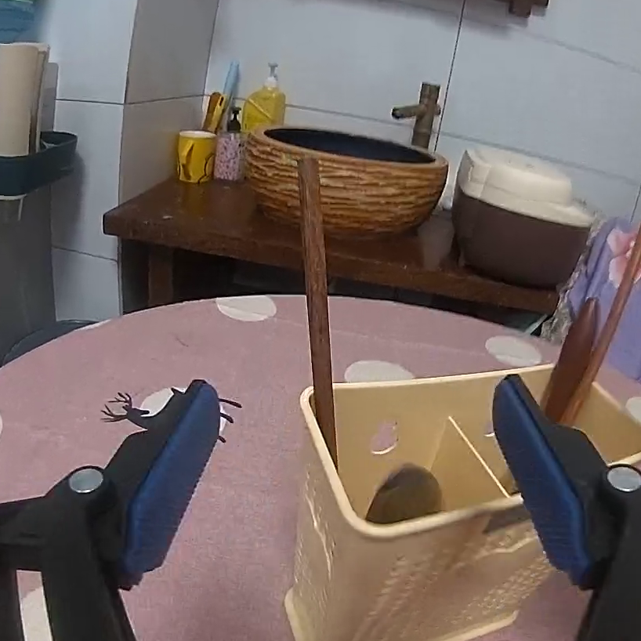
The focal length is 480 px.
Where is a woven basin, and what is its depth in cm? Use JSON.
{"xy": [378, 187], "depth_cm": 75.9}
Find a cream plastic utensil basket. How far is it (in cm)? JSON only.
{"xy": [374, 597], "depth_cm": 14.3}
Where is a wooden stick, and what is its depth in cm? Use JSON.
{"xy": [309, 169], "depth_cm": 16.6}
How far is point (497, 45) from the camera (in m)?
1.053
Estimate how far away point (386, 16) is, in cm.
104.2
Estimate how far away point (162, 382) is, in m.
0.386
